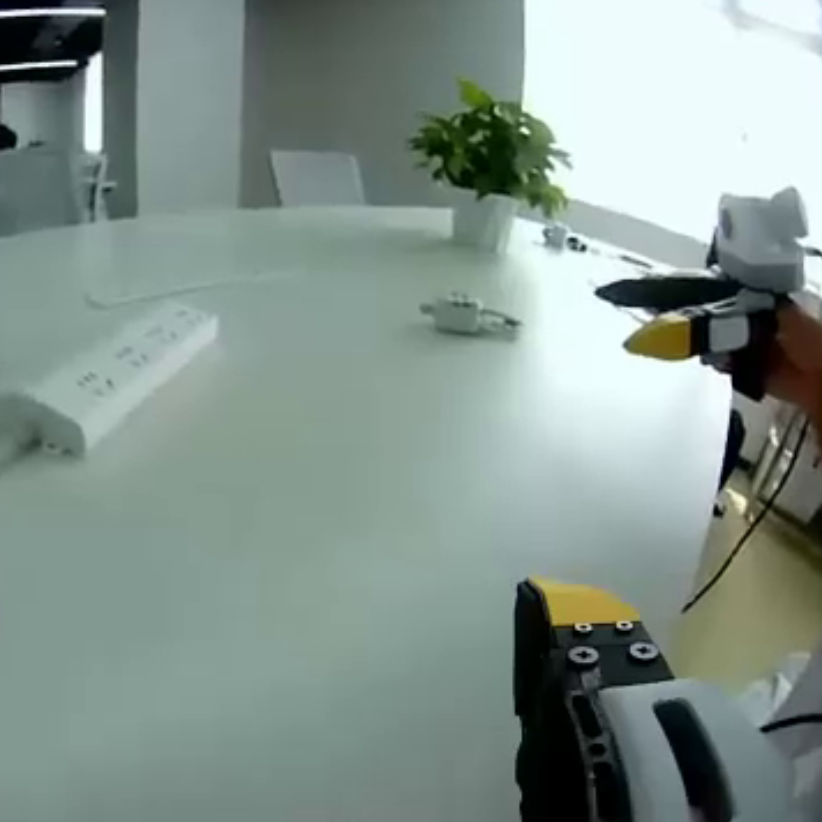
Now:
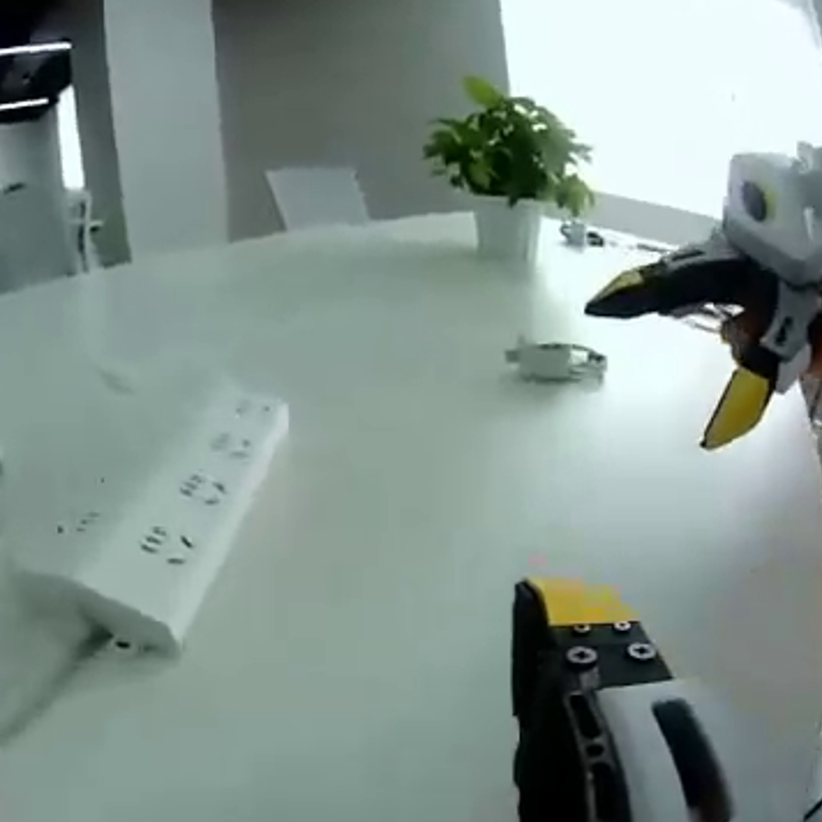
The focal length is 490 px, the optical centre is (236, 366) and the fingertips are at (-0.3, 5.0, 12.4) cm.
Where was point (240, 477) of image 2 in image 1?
[161, 354]
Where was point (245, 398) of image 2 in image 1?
[186, 310]
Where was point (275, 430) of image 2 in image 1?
[201, 332]
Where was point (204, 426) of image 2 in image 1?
[145, 321]
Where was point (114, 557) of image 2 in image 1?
[55, 385]
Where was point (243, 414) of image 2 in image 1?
[179, 317]
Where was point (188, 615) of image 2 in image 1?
[102, 429]
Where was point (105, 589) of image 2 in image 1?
[44, 400]
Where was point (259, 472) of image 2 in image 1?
[182, 356]
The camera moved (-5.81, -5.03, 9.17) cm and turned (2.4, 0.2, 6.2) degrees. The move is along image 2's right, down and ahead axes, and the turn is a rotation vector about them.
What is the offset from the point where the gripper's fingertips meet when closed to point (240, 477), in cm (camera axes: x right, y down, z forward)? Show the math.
Same point in image 1: (161, 354)
Lens distortion: small
With the camera's turn undone = (161, 354) rotated by (-2.4, -0.2, -6.2) degrees = (159, 383)
Shift in y = 383 - 477 = -94 px
Pixels from centre = 383 - 366 = 17 px
Depth = (focal length * move down - pixels from centre * move ahead) / shift = (490 * (-5.03) - 17 * 9.17) / (-94) = (-2464.7 - 155.89) / (-94) = -2620.59 / (-94) = 27.9 cm
Right of the camera ~ 0.2 cm
Down from the camera ~ 6.5 cm
From the fingertips = (right, down, depth) - fingertips = (0.2, 6.5, 27.9) - (-0.3, 5.0, 12.4) = (0.5, 1.5, 15.5) cm
Between the fingers? no
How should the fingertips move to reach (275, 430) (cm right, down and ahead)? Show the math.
Same point in image 1: (201, 332)
Lens distortion: small
With the camera's turn undone = (201, 332) rotated by (-2.4, -0.2, -6.2) degrees = (197, 357)
Shift in x = 197 - 275 = -78 px
Pixels from centre = 197 - 236 = -39 px
Depth = (focal length * move right - pixels from centre * move ahead) / shift = (490 * (-5.81) - (-39) * 9.17) / (-78) = (-2846.9 - (-357.63)) / (-78) = -2489.27 / (-78) = 31.9 cm
Right of the camera = (x - centre x) * depth / focal length = (275 - 236) * 31.9 / 490 = 2.5 cm
Down from the camera = (y - centre y) * depth / focal length = (430 - 366) * 31.9 / 490 = 4.2 cm
From the fingertips = (right, down, depth) - fingertips = (2.5, 4.2, 31.9) - (-0.3, 5.0, 12.4) = (2.8, -0.8, 19.5) cm
Between the fingers? no
